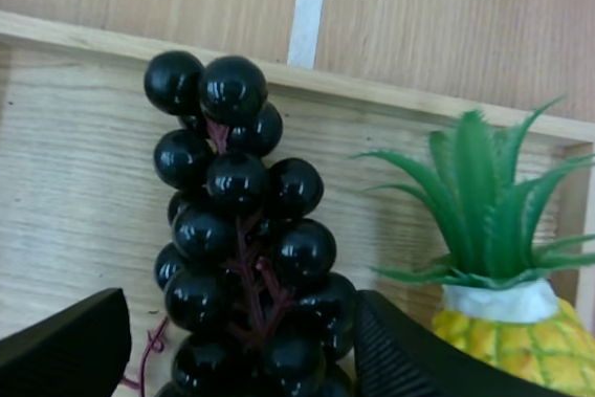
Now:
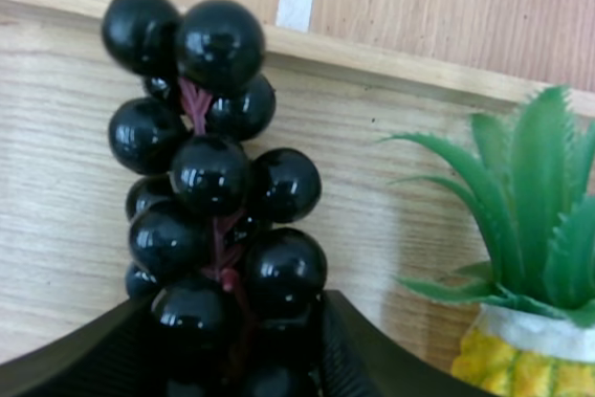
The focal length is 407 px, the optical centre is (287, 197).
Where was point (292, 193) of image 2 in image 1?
[300, 193]
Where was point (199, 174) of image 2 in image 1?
[228, 180]
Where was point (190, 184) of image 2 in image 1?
[221, 188]
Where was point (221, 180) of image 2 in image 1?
[246, 183]
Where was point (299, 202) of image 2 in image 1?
[306, 199]
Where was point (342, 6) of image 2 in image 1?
[341, 47]
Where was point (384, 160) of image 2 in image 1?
[378, 172]
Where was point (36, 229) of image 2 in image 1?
[91, 231]
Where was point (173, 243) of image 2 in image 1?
[208, 234]
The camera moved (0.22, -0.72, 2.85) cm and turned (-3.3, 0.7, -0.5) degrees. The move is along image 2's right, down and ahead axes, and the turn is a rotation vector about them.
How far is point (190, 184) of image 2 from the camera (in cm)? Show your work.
Same point in image 1: (221, 188)
Lens distortion: small
With the camera's turn undone = (221, 188) rotated by (3.3, -0.7, 0.5) degrees = (216, 164)
Shift in x = 216 − 190 = 26 px
Pixels from centre = 216 − 287 = -71 px
Depth = (focal length × move right − pixels from centre × move ahead) / shift = (407 × 0.22 − (-71) × 2.85) / 26 = (89.54 − (-202.35)) / 26 = 291.89 / 26 = 11.2 cm
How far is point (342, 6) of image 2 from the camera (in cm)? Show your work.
Same point in image 1: (341, 47)
Lens distortion: small
With the camera's turn undone = (341, 47) rotated by (3.3, -0.7, 0.5) degrees = (339, 21)
Shift in y = 21 − 6 = 15 px
Pixels from centre = 21 − 197 = -176 px
Depth = (focal length × move down − pixels from centre × move ahead) / shift = (407 × (-0.72) − (-176) × 2.85) / 15 = (-293.04 − (-501.6)) / 15 = 208.56 / 15 = 13.9 cm
